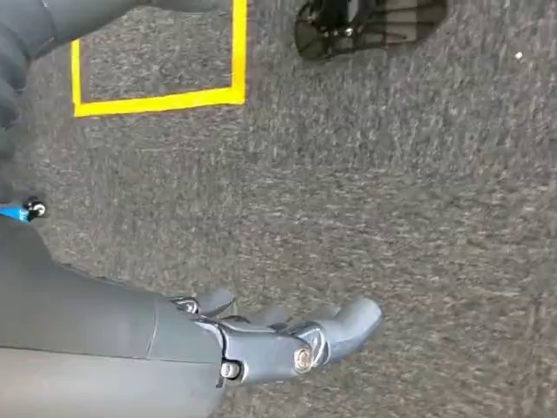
> How far does pixel <369, 178> sit from pixel <38, 185> (m)? Number only.
0.767
> what is distance of pixel <468, 292> to the camera
Measure in m. Number only.
0.422
> How far do you reckon pixel <468, 292> is from pixel <350, 228> (m)? Number only.
0.150
> Let me check the distance from pixel <399, 255> to pixel <498, 23>. Measure in m. Number only.
0.263
> Which is closer to where the photo was taken from, pixel <38, 185> or pixel <399, 255>?
pixel <399, 255>
